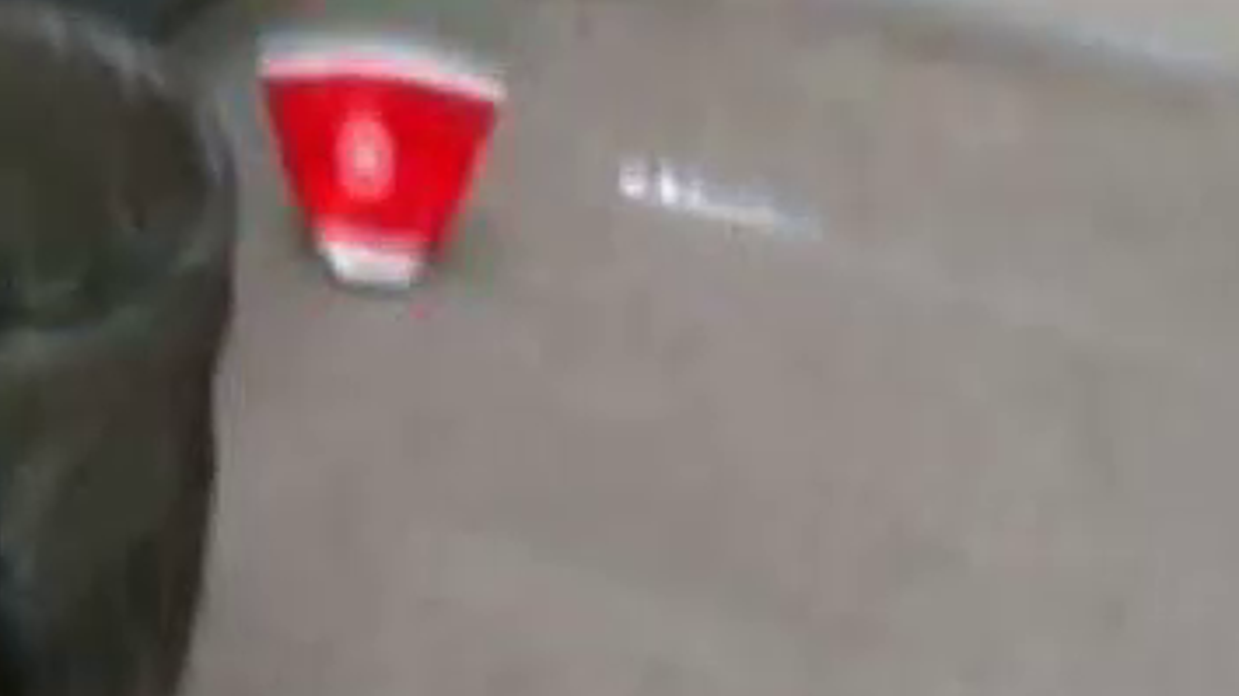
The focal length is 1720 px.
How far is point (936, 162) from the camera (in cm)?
131.6
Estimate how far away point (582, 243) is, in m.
1.160
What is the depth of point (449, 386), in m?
1.014
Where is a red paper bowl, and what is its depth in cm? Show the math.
Position in the image: (383, 117)
Edge pixels: (285, 162), (477, 162)
Span in the image = 477 - 285 = 192 px
Physical span ≈ 12.1 cm
Depth = focal length * physical span / span in the image = 1720 * 12.1 / 192 = 108.4 cm
